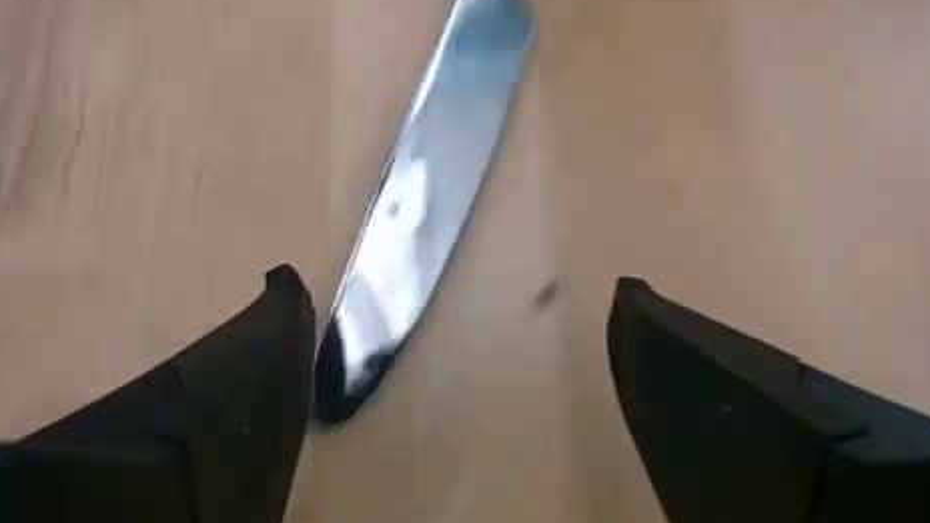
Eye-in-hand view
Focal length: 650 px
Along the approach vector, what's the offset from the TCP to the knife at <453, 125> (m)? 0.049 meters
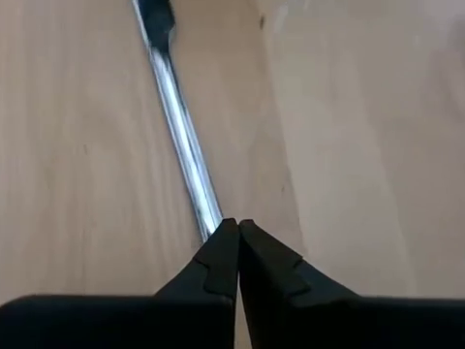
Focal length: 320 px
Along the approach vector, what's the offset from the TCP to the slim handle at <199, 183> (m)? 0.034 meters
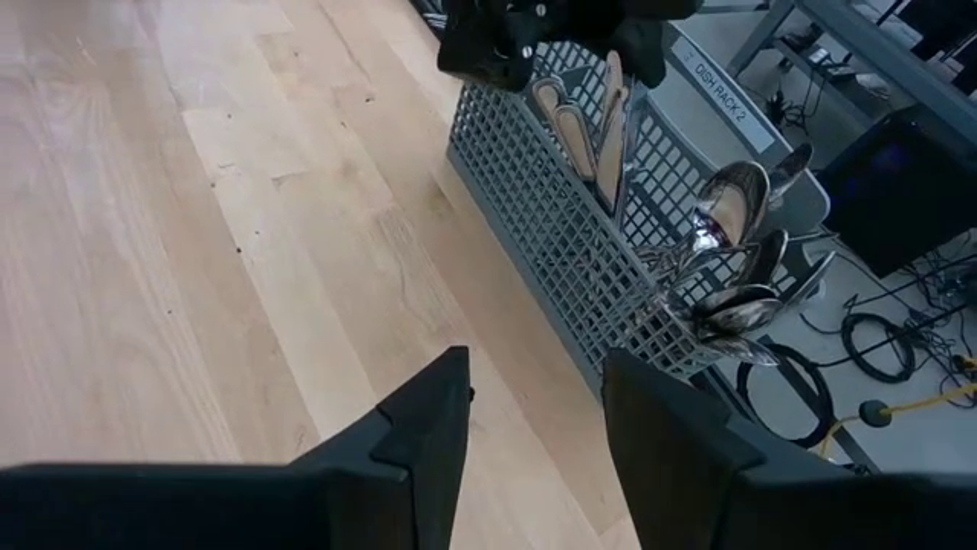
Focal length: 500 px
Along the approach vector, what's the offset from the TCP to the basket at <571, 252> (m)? 0.265 meters
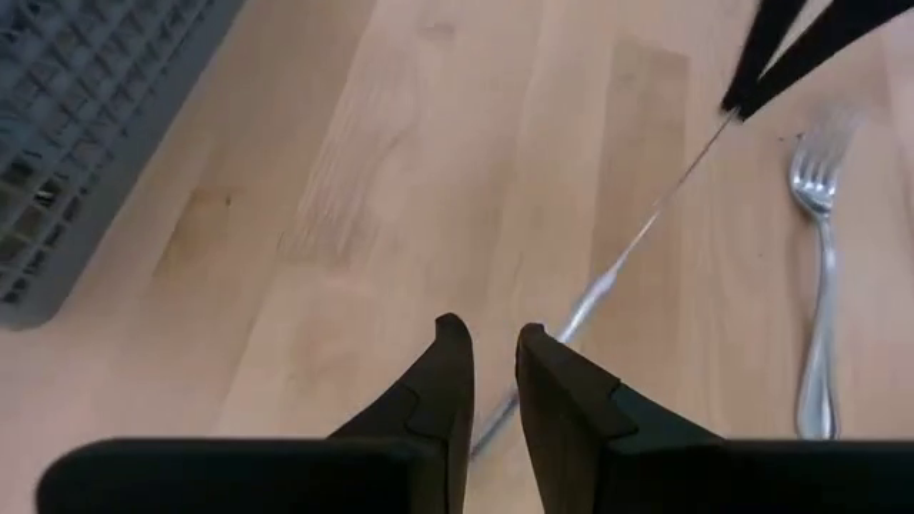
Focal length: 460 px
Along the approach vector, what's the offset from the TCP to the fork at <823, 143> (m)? 0.182 meters
